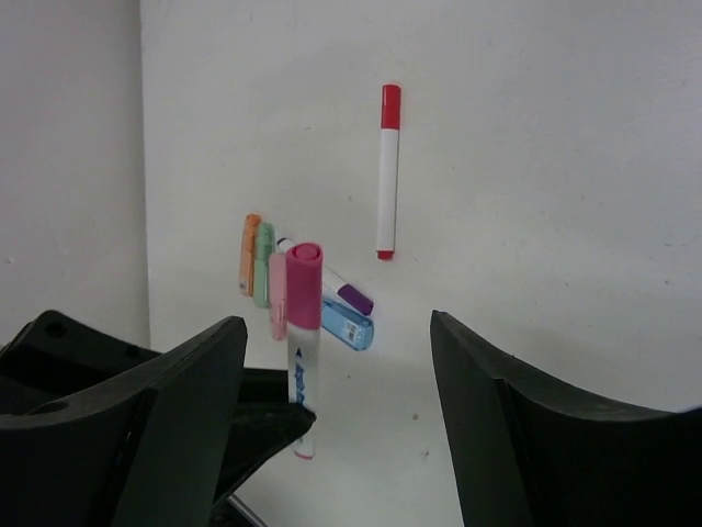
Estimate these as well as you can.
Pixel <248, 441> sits 18 cm from the camera.
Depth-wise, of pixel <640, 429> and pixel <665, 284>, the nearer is pixel <640, 429>.
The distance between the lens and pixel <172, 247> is 60 cm.
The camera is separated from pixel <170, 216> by 60 cm.
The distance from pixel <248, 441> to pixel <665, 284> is 20 cm.
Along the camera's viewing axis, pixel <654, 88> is 20 cm out.
